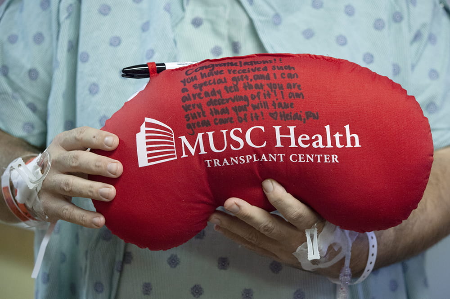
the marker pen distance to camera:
25 inches
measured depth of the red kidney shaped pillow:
23 inches
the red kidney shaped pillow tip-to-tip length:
14 inches
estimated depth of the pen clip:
25 inches
